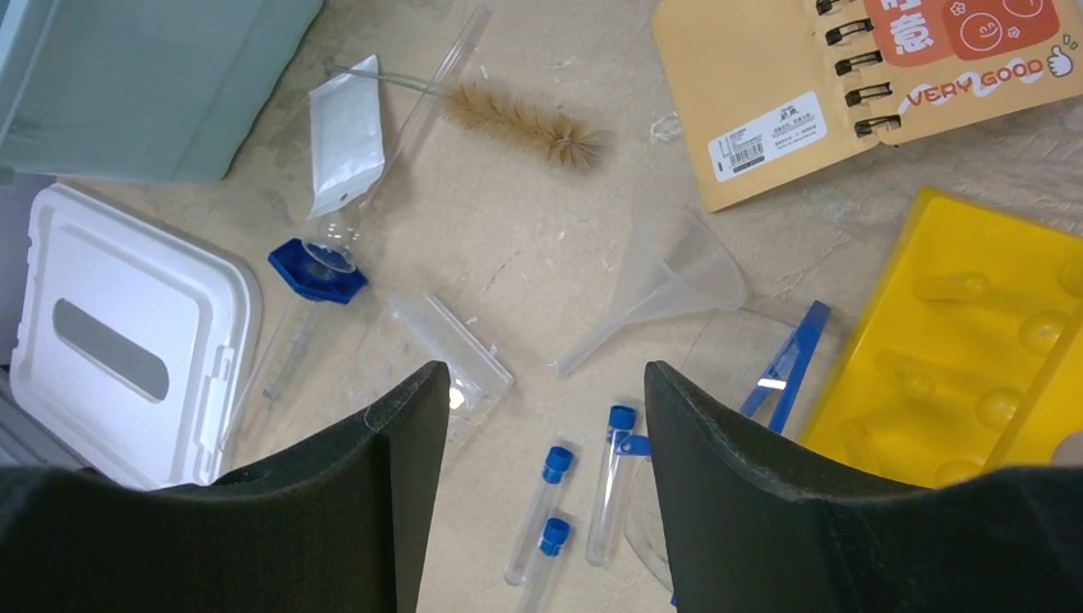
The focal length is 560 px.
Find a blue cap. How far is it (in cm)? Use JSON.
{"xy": [558, 460], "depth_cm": 28.8}
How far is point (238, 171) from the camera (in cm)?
39.7
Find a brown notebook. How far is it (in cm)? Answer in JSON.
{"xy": [810, 79], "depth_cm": 22.1}
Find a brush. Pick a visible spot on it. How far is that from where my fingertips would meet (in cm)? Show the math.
Where the fingertips would meet: at (545, 372), depth ≈ 15.0 cm
Brush: at (487, 111), depth ≈ 30.8 cm
Ahead = object depth − fingertip depth = 30.8 − 15.0 = 15.8 cm
Right of the fingertips ≈ -3.4 cm
Down from the fingertips ≈ -12.9 cm
Total distance = √(ahead² + right² + down²) = √(15.8² + (-3.4)² + (-12.9)²) = 20.7 cm
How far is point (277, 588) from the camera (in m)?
0.061
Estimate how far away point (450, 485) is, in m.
0.330
